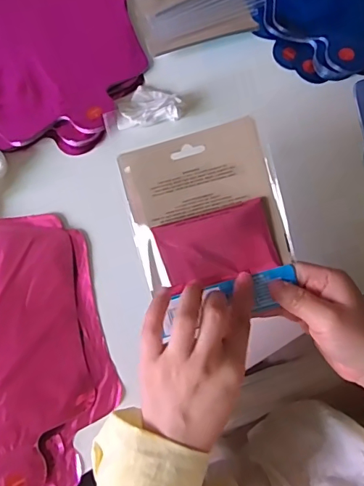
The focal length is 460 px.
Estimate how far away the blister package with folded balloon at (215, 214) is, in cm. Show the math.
Edge pixels: (186, 134), (229, 280)
True size ≈ 12.0 cm
Size in pixels = √((229 − 186)² + (280 − 134)²) = 152 px
Distance = focal length × true size / size in pixels = 460 × 12.0 / 152 = 36.3 cm
